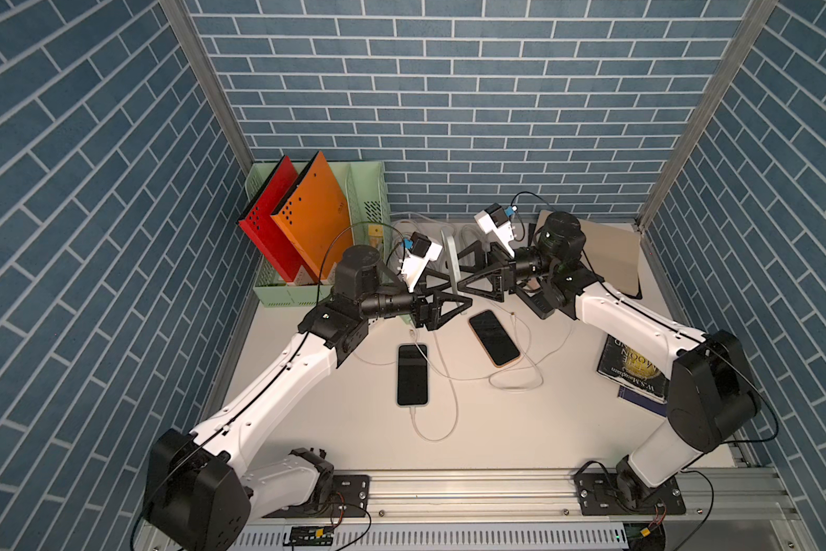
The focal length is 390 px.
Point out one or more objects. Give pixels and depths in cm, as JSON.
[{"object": "phone in pink case", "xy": [499, 346], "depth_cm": 95.2}, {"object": "white charging cable", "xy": [534, 360], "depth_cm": 93.8}, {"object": "mint green file rack", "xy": [259, 173], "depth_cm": 100.3}, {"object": "orange file folder", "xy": [305, 211], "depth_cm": 85.9}, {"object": "red file folder", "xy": [257, 219], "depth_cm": 84.2}, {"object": "aluminium base rail", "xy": [397, 497], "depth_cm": 76.7}]
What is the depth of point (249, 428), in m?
0.431
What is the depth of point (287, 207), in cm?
83.5
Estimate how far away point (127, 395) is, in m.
0.682
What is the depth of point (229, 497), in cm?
39.9
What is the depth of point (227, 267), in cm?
100.4
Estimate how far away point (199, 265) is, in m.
0.881
